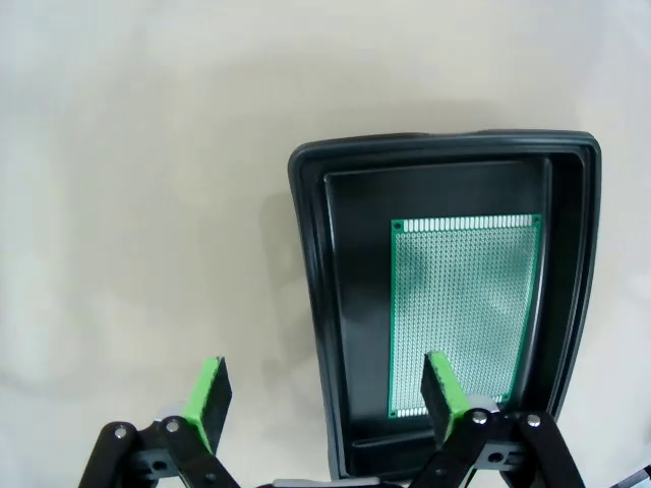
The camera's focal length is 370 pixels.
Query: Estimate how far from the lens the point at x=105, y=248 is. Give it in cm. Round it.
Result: Estimated at 17 centimeters.
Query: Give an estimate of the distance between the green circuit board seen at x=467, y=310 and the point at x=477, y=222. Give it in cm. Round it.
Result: About 5 centimeters apart.
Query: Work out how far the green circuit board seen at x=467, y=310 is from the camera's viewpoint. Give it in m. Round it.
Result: Estimated at 0.18 meters.
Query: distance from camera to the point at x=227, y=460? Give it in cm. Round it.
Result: I'd estimate 22 centimeters.
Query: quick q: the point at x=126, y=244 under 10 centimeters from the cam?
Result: no
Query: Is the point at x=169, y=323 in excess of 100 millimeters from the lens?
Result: yes
